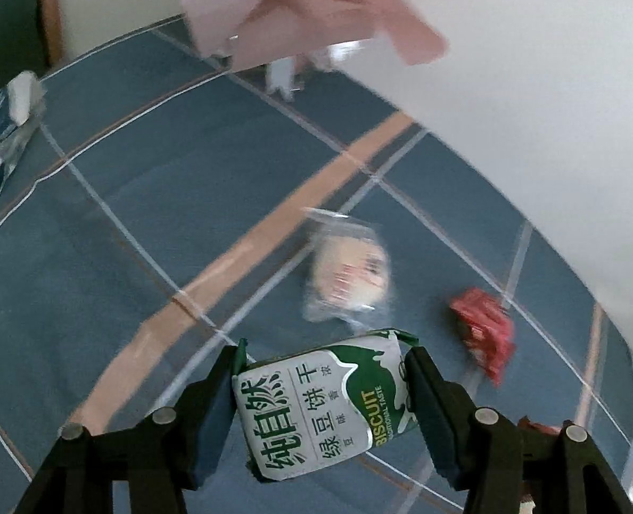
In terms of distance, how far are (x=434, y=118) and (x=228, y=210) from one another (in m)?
0.317

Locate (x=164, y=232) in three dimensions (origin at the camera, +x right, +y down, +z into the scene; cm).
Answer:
(-12.2, -2.1, 24.3)

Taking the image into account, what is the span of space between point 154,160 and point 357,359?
26.5cm

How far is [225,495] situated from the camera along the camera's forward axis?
0.558 ft

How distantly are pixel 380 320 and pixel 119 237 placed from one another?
0.741 ft

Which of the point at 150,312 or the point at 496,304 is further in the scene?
the point at 496,304

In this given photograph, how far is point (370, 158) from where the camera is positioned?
35.7cm

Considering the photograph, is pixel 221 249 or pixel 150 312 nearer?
pixel 150 312

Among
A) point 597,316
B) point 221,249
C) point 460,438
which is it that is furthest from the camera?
point 597,316

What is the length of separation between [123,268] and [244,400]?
7.05 inches

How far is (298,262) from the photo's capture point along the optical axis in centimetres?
26.9

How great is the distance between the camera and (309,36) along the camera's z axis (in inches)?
9.29

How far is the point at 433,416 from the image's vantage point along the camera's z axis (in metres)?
0.079

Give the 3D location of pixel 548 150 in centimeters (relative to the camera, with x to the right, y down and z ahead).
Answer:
(30.2, -14.3, 33.6)

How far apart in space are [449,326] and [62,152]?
0.418 meters

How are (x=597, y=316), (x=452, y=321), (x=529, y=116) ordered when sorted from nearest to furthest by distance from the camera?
(x=452, y=321), (x=529, y=116), (x=597, y=316)

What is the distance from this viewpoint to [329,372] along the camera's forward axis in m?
0.103

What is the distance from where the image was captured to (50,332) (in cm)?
17.7

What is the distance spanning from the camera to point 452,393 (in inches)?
3.20

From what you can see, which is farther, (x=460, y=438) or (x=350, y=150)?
(x=350, y=150)

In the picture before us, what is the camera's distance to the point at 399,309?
0.916ft

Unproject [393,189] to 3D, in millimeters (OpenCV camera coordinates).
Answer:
(83, -74, 345)

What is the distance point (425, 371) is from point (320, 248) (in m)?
0.188
